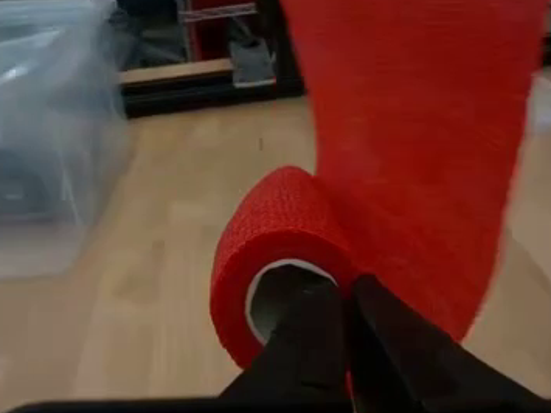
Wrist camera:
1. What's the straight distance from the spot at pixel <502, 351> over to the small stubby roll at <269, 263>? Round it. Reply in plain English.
Somewhere around 9 in.
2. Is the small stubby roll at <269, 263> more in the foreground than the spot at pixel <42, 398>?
yes
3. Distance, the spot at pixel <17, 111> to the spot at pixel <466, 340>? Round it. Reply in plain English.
The distance is about 12 in.
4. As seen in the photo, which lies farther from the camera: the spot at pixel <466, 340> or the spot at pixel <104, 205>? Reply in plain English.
The spot at pixel <104, 205>.
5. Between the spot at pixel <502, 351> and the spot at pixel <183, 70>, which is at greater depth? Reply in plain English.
I'd go with the spot at pixel <183, 70>.
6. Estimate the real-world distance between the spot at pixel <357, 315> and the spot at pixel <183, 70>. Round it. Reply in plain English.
27 in or so.
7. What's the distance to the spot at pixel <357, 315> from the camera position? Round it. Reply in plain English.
3 in from the camera.
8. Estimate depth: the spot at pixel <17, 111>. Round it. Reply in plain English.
It's 13 in away.
